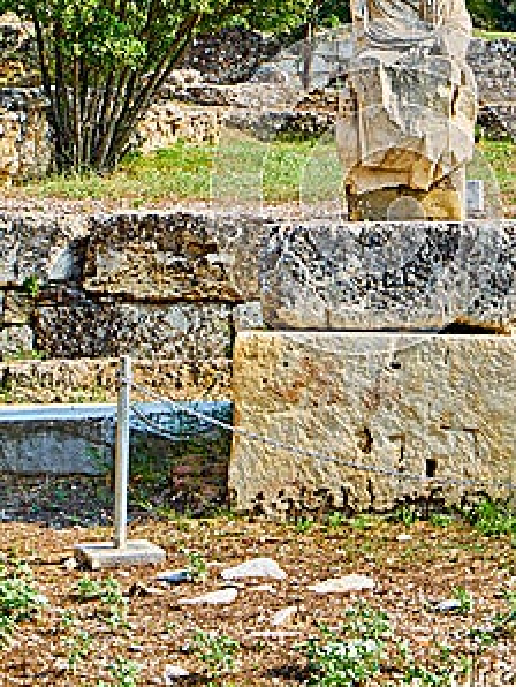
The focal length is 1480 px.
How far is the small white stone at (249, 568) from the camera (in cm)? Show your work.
Opposite edges: (220, 574), (285, 572)
True size ≈ 21.9 cm
Size in pixels = √((285 − 220)² + (574 − 572)²) = 65 px
Depth = focal length × true size / size in pixels = 1480 × 21.9 / 65 = 498.6 cm
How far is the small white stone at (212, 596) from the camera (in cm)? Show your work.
Opposite edges: (178, 602), (238, 593)
True size ≈ 19.2 cm
Size in pixels = √((238 − 178)² + (602 − 593)²) = 61 px
Depth = focal length × true size / size in pixels = 1480 × 19.2 / 61 = 465.8 cm
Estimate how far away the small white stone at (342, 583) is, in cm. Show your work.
Opposite edges: (309, 590), (374, 580)
True size ≈ 21.2 cm
Size in pixels = √((374 − 309)² + (590 − 580)²) = 66 px
Depth = focal length × true size / size in pixels = 1480 × 21.2 / 66 = 475.4 cm
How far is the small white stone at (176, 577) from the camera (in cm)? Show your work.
Opposite edges: (156, 579), (191, 576)
True size ≈ 11.7 cm
Size in pixels = √((191 − 156)² + (579 − 576)²) = 35 px
Depth = focal length × true size / size in pixels = 1480 × 11.7 / 35 = 494.7 cm
